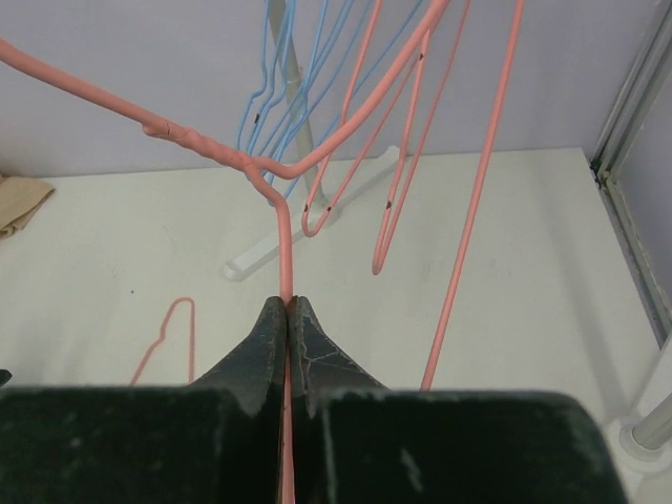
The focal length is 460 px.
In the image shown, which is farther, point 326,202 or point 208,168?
point 208,168

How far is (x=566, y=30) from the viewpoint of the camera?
64.3cm

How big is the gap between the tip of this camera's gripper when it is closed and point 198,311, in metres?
0.558

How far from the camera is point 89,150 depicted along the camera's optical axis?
2.753 ft

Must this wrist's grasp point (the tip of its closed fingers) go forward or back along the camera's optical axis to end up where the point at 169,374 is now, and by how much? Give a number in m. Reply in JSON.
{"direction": "forward", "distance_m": 0.460}

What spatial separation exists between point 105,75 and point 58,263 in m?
0.334

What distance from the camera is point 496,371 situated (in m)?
0.572

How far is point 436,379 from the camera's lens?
572mm

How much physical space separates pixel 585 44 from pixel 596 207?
23.0 centimetres

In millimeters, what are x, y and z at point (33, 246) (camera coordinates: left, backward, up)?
(561, -787, 11)

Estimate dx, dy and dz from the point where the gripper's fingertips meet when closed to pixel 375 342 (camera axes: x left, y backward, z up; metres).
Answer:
(-0.066, -0.460, -0.103)

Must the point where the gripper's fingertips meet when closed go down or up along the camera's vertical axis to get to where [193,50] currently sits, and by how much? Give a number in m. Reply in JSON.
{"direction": "up", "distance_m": 0.326}

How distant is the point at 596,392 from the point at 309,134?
46.9 centimetres

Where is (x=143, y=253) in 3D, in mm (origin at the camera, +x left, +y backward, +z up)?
(331, -749, -3)

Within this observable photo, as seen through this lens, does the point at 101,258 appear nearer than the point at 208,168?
Yes

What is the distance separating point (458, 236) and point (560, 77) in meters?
0.275

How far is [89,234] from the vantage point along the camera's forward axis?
0.788 meters

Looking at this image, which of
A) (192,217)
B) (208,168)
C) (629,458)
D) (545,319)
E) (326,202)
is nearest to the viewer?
(629,458)

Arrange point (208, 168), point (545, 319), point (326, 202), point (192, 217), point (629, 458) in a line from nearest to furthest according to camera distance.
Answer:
point (629, 458) < point (545, 319) < point (326, 202) < point (192, 217) < point (208, 168)

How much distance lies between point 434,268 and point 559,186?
252 millimetres

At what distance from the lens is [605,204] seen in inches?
29.78

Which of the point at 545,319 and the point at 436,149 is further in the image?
the point at 436,149

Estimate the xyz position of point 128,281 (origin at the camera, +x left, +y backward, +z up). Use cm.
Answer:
(34.1, -71.5, -4.9)

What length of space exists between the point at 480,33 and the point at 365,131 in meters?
0.224

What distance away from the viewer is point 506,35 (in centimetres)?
64.9

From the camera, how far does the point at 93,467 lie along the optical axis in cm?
2.9

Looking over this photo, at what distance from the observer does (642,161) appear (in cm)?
70.6
